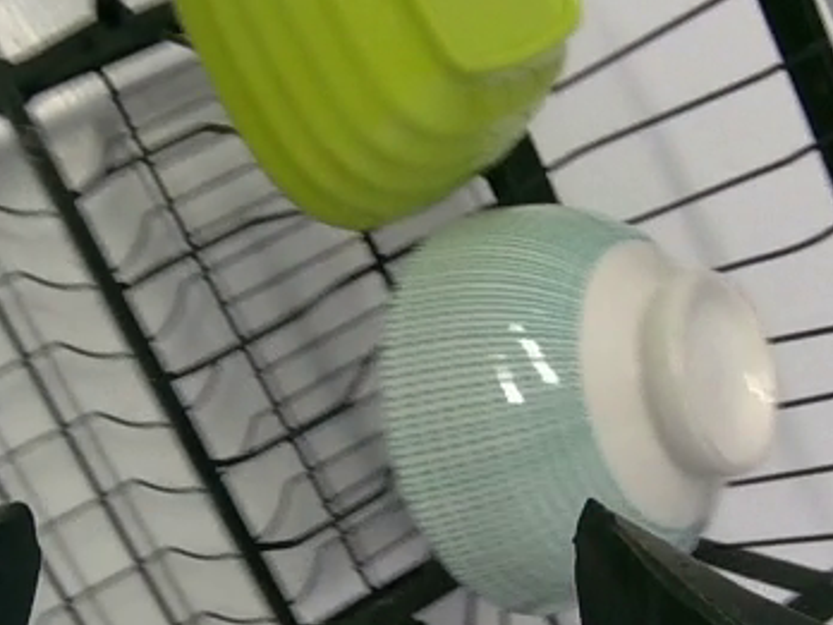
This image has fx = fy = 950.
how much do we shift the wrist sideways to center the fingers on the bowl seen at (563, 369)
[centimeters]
For the bowl seen at (563, 369): 5.5 cm to the right.
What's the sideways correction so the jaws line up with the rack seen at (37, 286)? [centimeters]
About 13.0 cm to the left, I think.
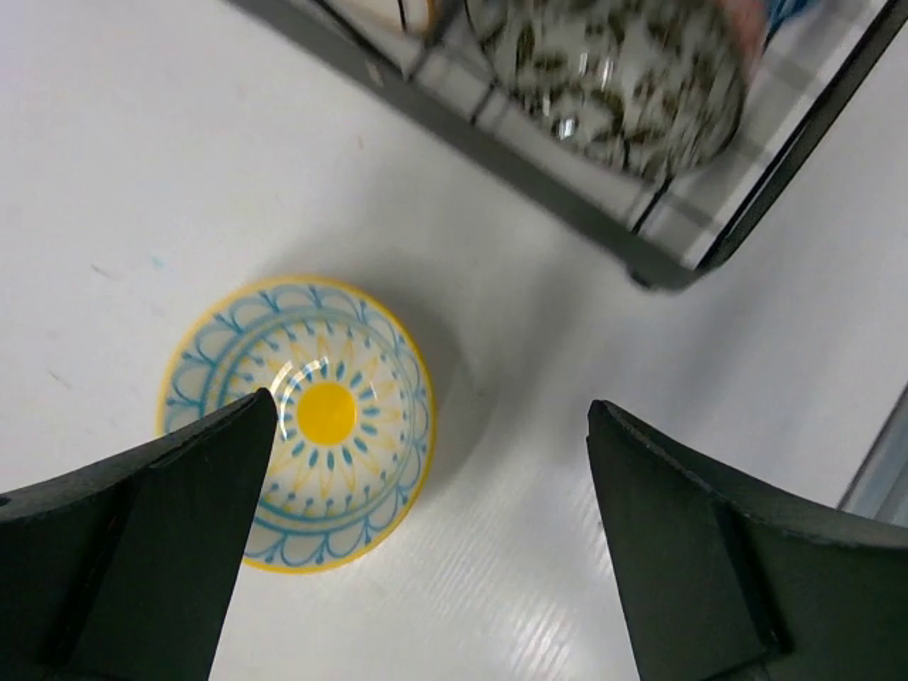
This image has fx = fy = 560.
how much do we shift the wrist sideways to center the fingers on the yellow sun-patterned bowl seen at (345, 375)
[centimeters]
For the yellow sun-patterned bowl: 4.8 cm to the left.
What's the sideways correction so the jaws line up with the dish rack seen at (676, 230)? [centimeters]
About 10.8 cm to the right, I think.
